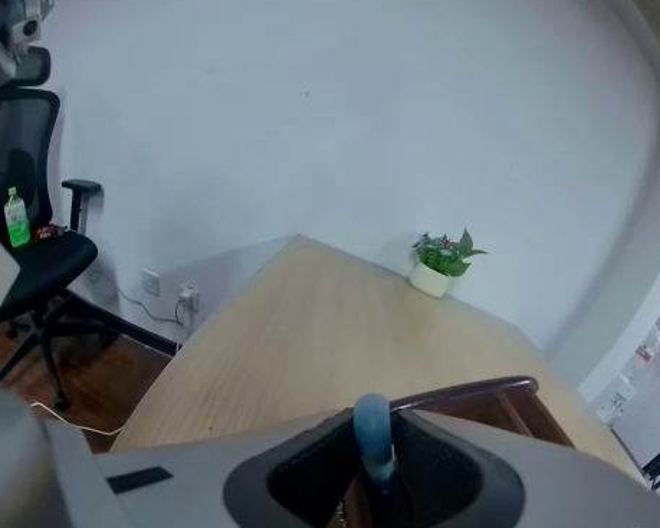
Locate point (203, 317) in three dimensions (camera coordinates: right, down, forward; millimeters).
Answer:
(-532, 202, 863)

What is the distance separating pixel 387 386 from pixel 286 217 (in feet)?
1.952

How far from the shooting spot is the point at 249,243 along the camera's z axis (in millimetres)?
744

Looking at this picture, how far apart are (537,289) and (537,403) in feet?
3.042

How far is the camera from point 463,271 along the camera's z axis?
0.585 metres

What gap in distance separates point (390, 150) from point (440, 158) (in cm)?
15.6

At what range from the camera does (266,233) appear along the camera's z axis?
2.385 ft

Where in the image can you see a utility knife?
[373, 433]

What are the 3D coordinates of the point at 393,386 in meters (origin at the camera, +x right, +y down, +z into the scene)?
(0.073, 0.147, 0.229)

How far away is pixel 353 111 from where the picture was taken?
584mm

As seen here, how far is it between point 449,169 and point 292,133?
476 mm

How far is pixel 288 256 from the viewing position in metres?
0.505

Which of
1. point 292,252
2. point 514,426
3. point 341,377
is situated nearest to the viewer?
point 514,426

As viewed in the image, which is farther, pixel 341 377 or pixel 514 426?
pixel 341 377

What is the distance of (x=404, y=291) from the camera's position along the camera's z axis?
1.884ft

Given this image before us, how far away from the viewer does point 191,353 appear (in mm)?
190

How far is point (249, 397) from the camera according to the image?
0.551 ft

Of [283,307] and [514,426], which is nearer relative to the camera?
[514,426]
